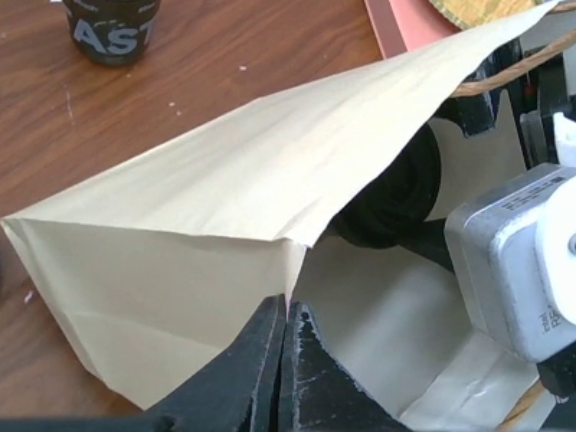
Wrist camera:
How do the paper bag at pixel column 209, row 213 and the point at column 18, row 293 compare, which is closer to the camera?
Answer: the paper bag at pixel column 209, row 213
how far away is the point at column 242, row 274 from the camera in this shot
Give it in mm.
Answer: 157 millimetres
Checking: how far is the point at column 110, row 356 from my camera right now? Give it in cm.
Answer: 27.6 centimetres
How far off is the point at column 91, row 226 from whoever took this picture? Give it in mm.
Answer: 228 millimetres
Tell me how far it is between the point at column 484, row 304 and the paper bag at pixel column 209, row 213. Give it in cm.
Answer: 8.5 centimetres
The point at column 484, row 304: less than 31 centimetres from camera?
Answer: yep
